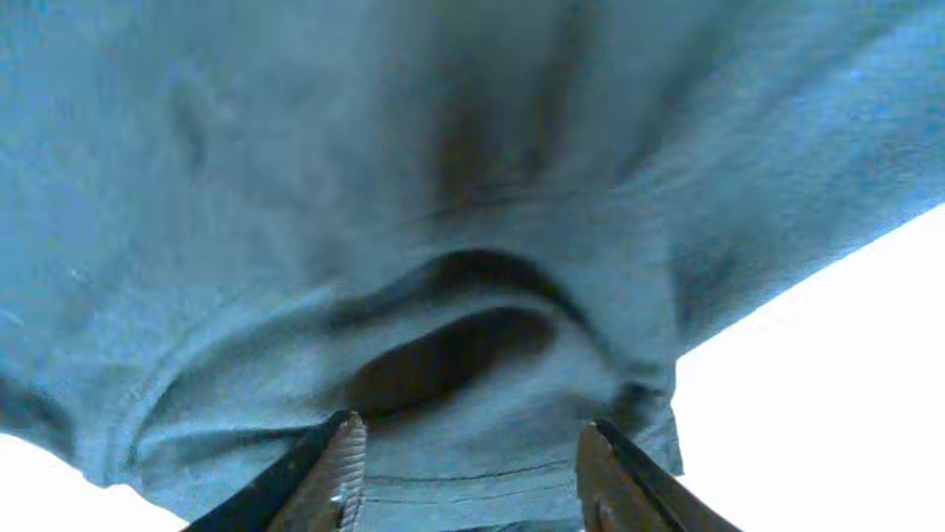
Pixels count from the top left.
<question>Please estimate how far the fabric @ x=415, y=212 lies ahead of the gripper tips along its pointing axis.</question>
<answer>1.8 inches.</answer>
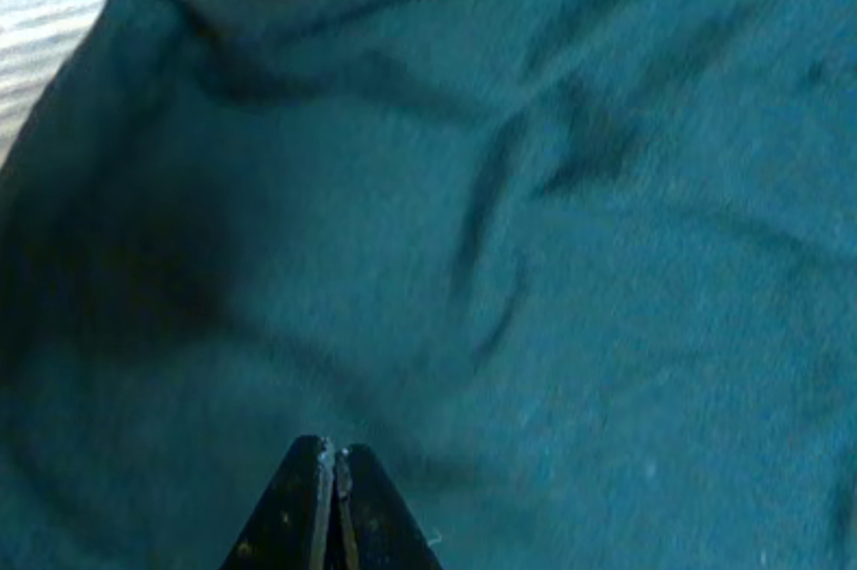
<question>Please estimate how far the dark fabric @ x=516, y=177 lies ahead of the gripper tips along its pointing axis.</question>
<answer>2.5 inches.</answer>
